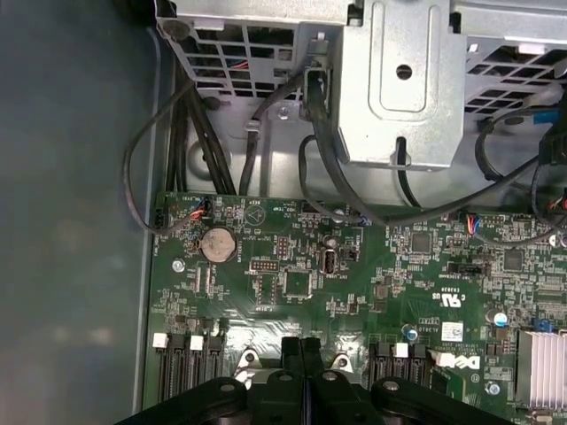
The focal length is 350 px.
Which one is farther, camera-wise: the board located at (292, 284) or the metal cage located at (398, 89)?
The board

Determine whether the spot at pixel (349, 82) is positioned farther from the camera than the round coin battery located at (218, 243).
Nope

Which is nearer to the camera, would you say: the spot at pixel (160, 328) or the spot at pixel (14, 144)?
The spot at pixel (14, 144)

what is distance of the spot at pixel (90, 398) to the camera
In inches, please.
6.0 inches

